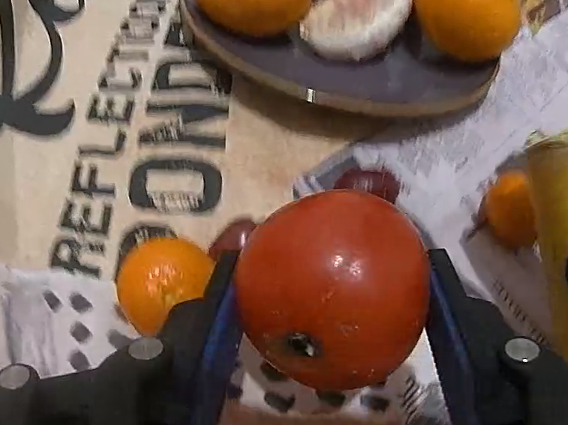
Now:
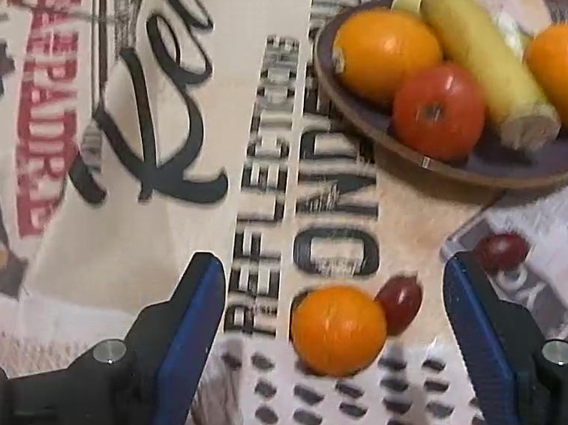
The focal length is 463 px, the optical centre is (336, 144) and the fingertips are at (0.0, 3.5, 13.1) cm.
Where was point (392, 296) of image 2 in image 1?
[232, 238]
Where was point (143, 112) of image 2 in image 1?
[7, 47]
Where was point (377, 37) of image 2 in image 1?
out of view
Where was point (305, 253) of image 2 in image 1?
[141, 186]
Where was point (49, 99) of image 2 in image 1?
out of view
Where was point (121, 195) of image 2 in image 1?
out of view
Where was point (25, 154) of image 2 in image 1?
out of view
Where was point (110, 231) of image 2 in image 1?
out of view
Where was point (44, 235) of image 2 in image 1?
out of view
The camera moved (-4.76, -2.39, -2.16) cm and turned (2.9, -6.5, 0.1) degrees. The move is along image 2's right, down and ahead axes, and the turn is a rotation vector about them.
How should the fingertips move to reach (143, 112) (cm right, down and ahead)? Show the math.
Match in image 1: (7, 47)
Lens distortion: too large to triangulate
Estimated depth ≈ 24.8 cm
Right of the camera ≈ -11.0 cm
Down from the camera ≈ -1.8 cm
Offset = (right, down, depth) − fingertips = (-11.0, -1.8, 24.8) − (0.0, 3.5, 13.1) = (-11.0, -5.3, 11.7) cm
Is that point where the fingertips would close? no
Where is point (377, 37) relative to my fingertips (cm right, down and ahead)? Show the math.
Match in image 1: out of view, so can't triangulate
Estimated depth ≈ 24.7 cm
Right of the camera = (x − centre x) × depth ÷ focal length = (377 − 336) × 24.7 ÷ 463 = 2.2 cm
Down from the camera = (y − centre y) × depth ÷ focal length = (37 − 144) × 24.7 ÷ 463 = -5.7 cm
Offset = (right, down, depth) − fingertips = (2.2, -5.7, 24.7) − (0.0, 3.5, 13.1) = (2.2, -9.2, 11.6) cm
Is that point where the fingertips would close? no
